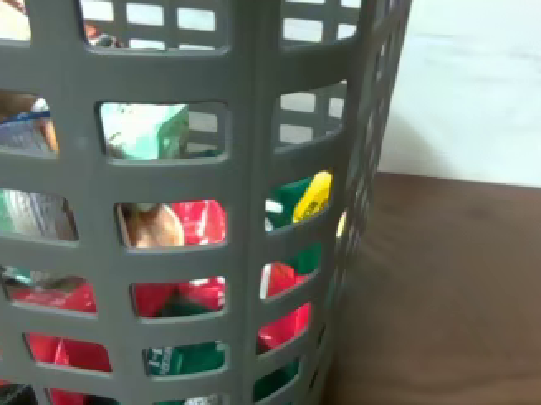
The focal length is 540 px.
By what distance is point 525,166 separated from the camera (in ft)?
1.898

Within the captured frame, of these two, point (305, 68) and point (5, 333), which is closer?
point (305, 68)

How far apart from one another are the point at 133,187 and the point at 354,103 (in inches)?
2.26

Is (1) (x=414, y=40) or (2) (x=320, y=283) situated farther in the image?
(1) (x=414, y=40)

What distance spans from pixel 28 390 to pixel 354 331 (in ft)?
1.020

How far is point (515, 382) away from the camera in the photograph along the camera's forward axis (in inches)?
12.68

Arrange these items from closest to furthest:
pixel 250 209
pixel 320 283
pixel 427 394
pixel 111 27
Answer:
pixel 250 209, pixel 320 283, pixel 427 394, pixel 111 27

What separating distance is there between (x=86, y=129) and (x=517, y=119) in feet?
1.791

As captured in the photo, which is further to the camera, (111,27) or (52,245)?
(111,27)

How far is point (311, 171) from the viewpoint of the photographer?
0.134 m

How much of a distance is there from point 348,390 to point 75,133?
0.861ft

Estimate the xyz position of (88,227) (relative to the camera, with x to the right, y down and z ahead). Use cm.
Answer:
(-3.9, 0.6, 12.4)

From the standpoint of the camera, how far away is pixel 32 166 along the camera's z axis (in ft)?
0.389

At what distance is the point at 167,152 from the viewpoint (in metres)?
0.291

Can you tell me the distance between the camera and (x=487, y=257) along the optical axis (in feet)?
1.494

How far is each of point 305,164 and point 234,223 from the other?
0.022 metres

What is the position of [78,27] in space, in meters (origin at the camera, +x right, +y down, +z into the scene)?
(-0.033, -0.031, 0.101)

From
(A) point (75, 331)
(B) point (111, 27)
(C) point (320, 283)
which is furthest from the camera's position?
(B) point (111, 27)

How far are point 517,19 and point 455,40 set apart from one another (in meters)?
0.062

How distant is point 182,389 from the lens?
0.155m

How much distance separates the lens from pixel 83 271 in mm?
132

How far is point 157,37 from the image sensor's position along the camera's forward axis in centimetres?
37.0

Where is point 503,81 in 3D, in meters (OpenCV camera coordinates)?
(0.246, -0.128, 0.544)
